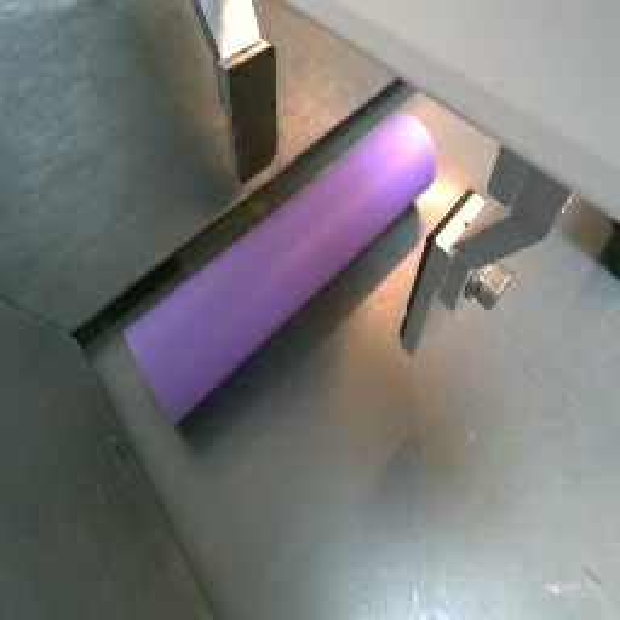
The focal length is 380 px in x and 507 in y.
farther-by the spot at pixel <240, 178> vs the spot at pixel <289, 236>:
2.9 cm
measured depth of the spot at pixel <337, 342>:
16.5 cm
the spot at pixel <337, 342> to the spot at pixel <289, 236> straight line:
4.1 cm
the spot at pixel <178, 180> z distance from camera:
17.5 cm
